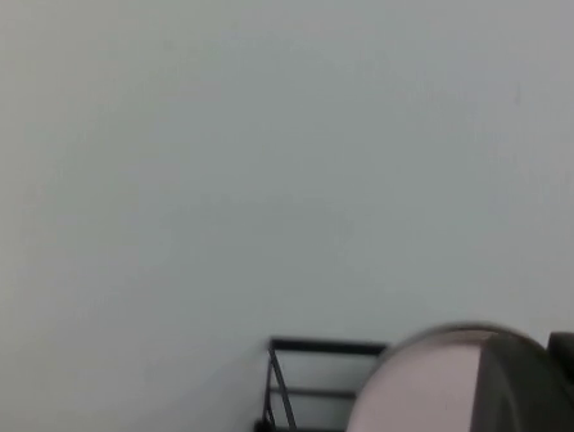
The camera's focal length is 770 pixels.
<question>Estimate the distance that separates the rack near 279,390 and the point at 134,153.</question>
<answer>26.8 cm</answer>
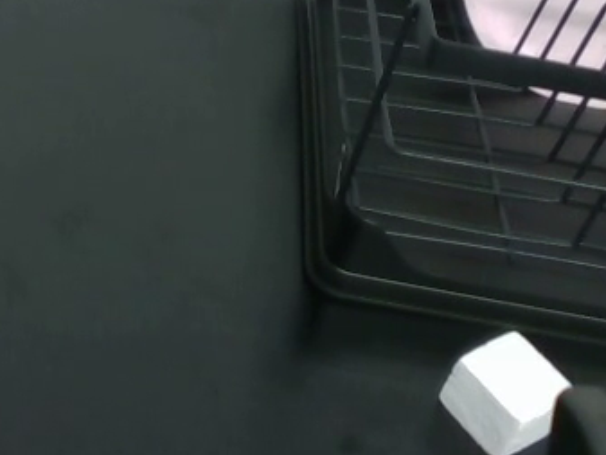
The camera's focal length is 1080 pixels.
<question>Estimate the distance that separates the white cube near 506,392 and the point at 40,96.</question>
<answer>27.8 cm</answer>
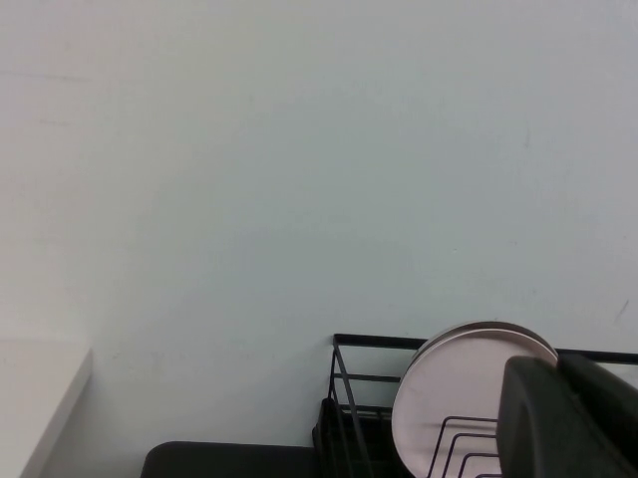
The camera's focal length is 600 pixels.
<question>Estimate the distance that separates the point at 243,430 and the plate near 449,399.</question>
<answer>26.7 cm</answer>
